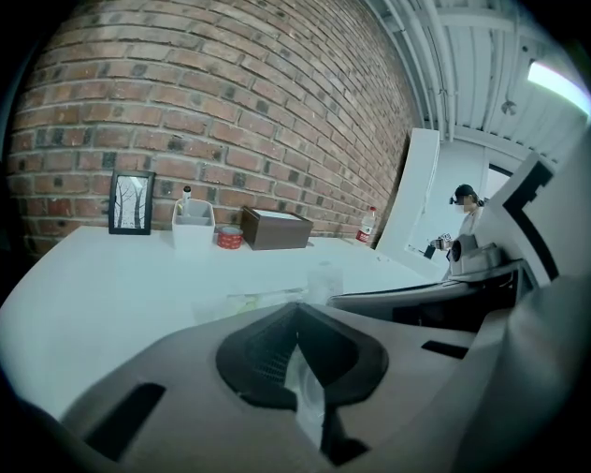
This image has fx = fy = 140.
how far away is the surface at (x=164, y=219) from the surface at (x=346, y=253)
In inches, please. Roughly 25 inches.
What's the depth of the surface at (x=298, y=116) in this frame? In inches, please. About 15 inches.
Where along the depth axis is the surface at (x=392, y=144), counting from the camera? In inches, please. 33 inches.
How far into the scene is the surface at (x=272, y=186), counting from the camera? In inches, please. That's 18 inches.
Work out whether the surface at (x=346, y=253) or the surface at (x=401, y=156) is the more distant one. The surface at (x=401, y=156) is farther.
